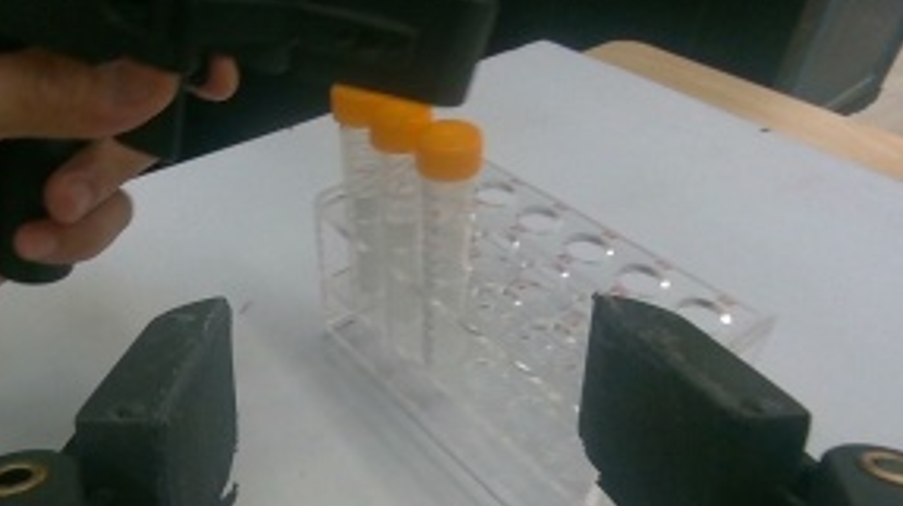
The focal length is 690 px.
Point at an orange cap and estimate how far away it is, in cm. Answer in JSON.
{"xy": [451, 136], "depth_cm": 20.6}
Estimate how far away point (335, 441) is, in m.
0.28
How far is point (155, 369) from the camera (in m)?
0.08
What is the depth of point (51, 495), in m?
0.07
